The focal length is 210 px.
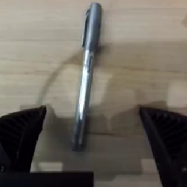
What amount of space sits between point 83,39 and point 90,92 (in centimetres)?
5.3

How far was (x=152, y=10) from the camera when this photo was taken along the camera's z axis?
204mm

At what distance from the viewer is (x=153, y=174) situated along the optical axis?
8.15 inches

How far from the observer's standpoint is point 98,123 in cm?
21.1

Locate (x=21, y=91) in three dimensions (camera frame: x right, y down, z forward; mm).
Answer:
(-75, -2, 218)

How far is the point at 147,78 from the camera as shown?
206 mm

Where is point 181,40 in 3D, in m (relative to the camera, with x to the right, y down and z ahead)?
(0.083, -0.050, 0.202)

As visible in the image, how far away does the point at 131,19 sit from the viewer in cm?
20.6

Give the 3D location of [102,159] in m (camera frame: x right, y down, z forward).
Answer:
(0.009, 0.067, 0.211)

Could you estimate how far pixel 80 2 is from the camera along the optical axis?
0.211 metres

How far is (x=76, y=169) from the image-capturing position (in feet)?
0.701

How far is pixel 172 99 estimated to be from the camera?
0.204 metres

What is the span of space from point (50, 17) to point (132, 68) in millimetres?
97

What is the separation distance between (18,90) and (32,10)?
0.271 feet

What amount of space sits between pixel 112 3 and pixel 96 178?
6.89 inches

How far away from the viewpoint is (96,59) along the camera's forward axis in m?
0.210

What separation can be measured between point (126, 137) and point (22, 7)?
0.170 metres

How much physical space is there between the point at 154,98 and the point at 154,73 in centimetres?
2.5
